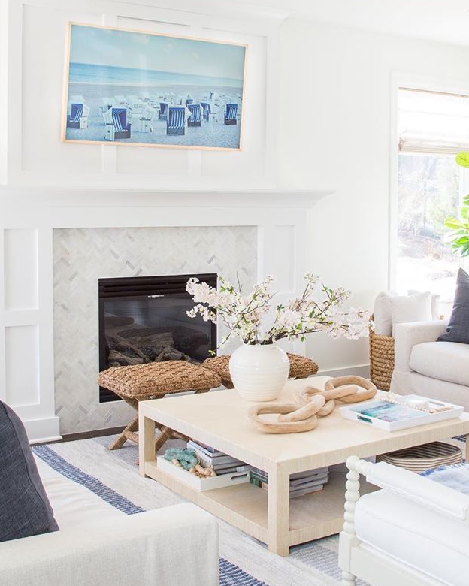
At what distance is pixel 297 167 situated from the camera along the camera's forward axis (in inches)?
241

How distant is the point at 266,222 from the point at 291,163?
55 centimetres

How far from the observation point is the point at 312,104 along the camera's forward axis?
6159mm

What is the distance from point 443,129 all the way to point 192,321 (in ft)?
8.64

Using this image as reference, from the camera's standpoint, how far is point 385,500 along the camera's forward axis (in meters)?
2.59

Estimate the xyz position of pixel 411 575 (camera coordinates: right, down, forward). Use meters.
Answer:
(0.49, 0.79, 2.44)

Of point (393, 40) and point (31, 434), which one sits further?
point (393, 40)

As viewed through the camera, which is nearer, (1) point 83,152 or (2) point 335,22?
(1) point 83,152

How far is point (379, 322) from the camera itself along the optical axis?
5.95 metres

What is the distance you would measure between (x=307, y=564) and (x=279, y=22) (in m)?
3.69

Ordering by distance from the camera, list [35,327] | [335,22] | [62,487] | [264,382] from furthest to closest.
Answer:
1. [335,22]
2. [35,327]
3. [264,382]
4. [62,487]

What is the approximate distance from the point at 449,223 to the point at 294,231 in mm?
1281

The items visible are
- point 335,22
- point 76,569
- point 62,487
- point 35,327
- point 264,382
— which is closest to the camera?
point 76,569

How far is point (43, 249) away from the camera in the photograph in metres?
5.00

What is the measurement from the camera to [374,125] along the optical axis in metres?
6.48

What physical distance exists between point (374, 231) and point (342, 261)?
37 cm

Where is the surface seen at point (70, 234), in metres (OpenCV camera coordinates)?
(-0.92, -0.33, 5.13)

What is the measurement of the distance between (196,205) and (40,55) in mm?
1219

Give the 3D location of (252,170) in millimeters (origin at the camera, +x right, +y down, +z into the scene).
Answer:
(114, -771, 5744)

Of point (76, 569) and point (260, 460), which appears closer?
point (76, 569)

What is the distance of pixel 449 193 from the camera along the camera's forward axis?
6.94m

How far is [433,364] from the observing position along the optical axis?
5268 millimetres

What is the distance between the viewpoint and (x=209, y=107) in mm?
5493
